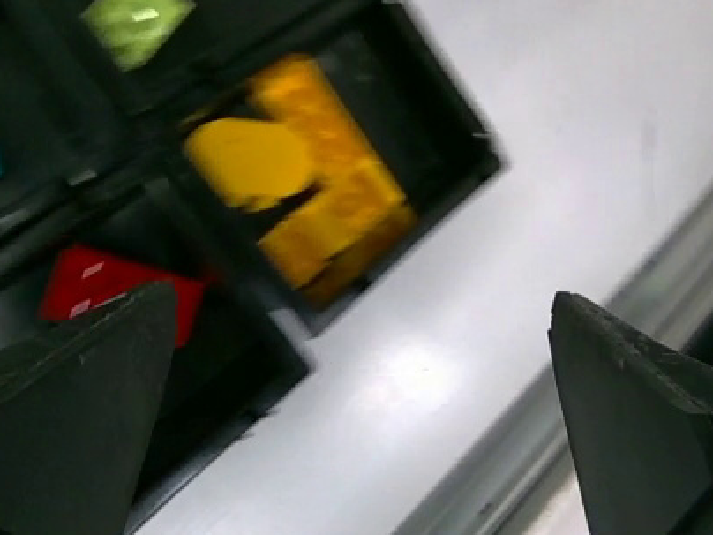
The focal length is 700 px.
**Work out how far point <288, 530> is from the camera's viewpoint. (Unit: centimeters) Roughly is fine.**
39 centimeters

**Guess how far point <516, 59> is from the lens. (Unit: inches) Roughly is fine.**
18 inches

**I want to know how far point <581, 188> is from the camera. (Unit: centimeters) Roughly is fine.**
48 centimeters

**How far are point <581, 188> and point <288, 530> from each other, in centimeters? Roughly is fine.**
30 centimeters

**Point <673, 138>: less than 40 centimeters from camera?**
Nope

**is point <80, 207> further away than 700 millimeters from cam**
Nope

